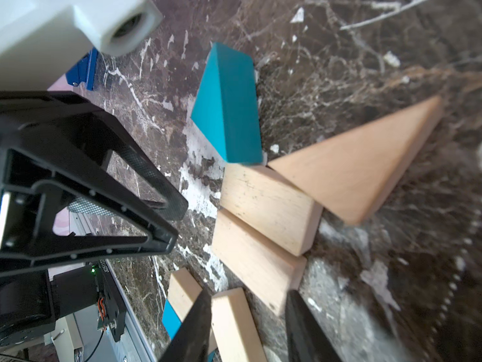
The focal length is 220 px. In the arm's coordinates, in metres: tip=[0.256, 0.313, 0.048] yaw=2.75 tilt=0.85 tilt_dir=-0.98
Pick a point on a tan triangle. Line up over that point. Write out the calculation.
Tan triangle: at (350, 170)
Spot straight below the gripper: (278, 284)
Offset right in the picture ~ 0.038 m
Offset up in the picture ~ 0.054 m
Picture right, in the arm's axes = (cos(yaw), sin(yaw)) = (cos(2.75), sin(2.75)) = (-0.924, 0.382)
Picture up, in the arm's axes = (-sin(yaw), cos(yaw)) = (-0.382, -0.924)
Move = offset right * picture right + offset up * picture up = 0.038 * (-0.924, 0.382) + 0.054 * (-0.382, -0.924) = (-0.056, -0.035) m
New position = tip + move = (0.256, 0.313) + (-0.056, -0.035) = (0.200, 0.278) m
Distance to move = sqrt((-0.056)**2 + (-0.035)**2) = 0.066 m
Lined up already (within 0.02 m)? 0.066 >= 0.02, so no
